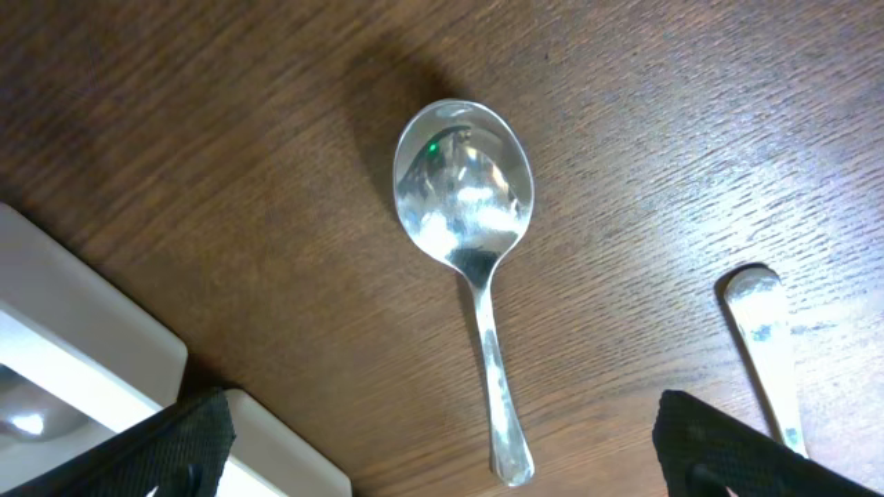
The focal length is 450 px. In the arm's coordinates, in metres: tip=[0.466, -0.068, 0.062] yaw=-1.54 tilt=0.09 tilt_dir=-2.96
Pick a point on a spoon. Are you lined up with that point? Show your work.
Spoon: pixel (462, 171)
Spot straight below the gripper: (436, 265)
Error right in the picture ≈ 0.008 m
Error up in the picture ≈ 0.034 m
Picture right, in the arm's axes = (cos(yaw), sin(yaw)) = (cos(-1.54), sin(-1.54)) = (0.031, -1.000)
Picture up, in the arm's axes = (-sin(yaw), cos(yaw)) = (1.000, 0.031)
Move = error right · picture right + error up · picture up = 0.008 · (0.031, -1.000) + 0.034 · (1.000, 0.031) = (0.034, -0.007) m
New position = tip + move = (0.466, -0.068) + (0.034, -0.007) = (0.500, -0.075) m
Length of the move = √(0.034² + (-0.007)²) = 0.035 m
Lined up (within 0.02 m)? 0.035 ≥ 0.02, so no
